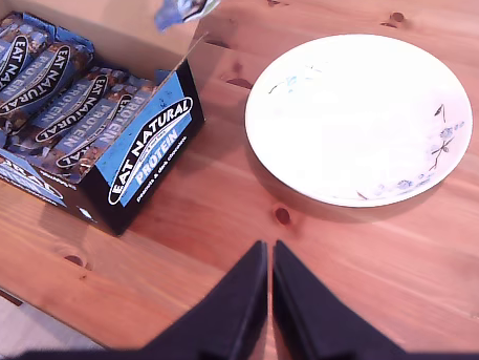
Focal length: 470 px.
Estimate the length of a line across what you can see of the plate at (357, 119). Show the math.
Physical size ≈ 19.6 cm
Edges: (245, 120), (472, 120)
Apparent size = 472 - 245 = 227 px
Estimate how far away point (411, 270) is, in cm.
37.4
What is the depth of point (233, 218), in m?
0.41
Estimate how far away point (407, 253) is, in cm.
38.2
